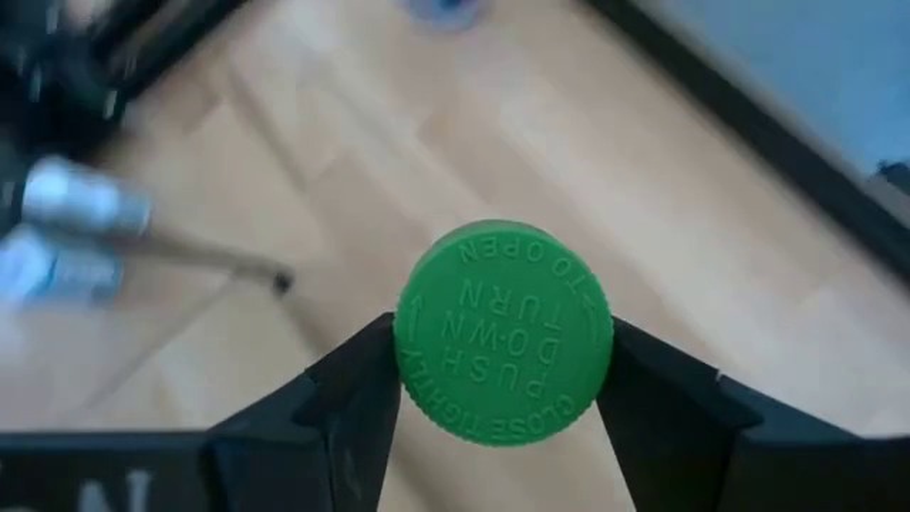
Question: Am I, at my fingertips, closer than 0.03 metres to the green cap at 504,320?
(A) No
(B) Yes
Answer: (B)

